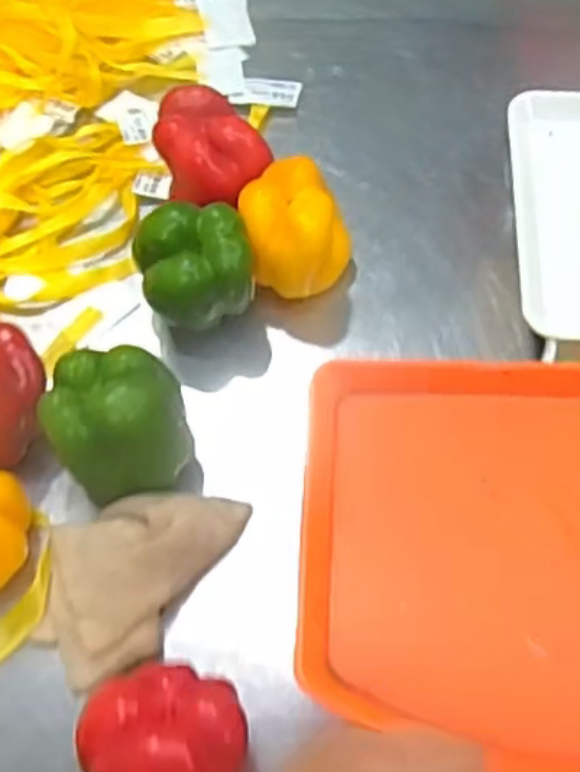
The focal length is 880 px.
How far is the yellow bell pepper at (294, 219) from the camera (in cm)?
64.8
